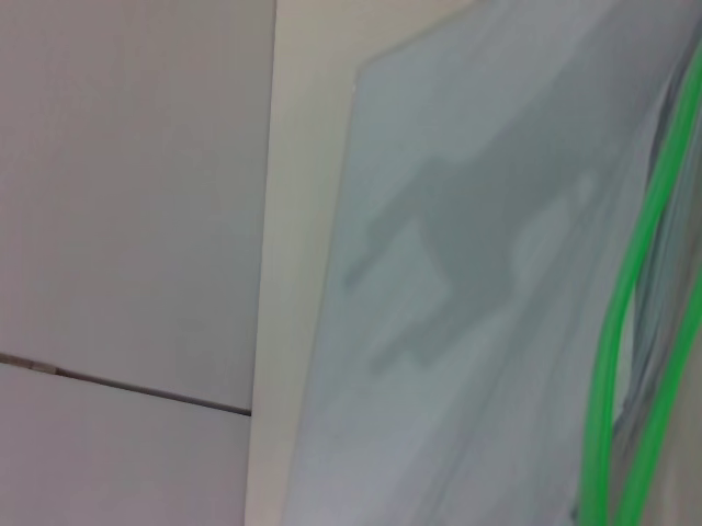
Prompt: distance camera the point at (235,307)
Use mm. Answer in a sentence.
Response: From the viewpoint of this photo, the point at (235,307) is 431 mm away.

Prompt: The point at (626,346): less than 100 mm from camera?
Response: nope

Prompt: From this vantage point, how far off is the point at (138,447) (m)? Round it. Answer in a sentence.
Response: The distance from the camera to the point at (138,447) is 0.36 m.

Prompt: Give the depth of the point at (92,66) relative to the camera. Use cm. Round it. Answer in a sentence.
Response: The camera is separated from the point at (92,66) by 42 cm.

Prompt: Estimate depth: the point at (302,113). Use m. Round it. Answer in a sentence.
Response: Relative to the camera, the point at (302,113) sits at a depth of 0.48 m.

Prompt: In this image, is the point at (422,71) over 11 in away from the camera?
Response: yep

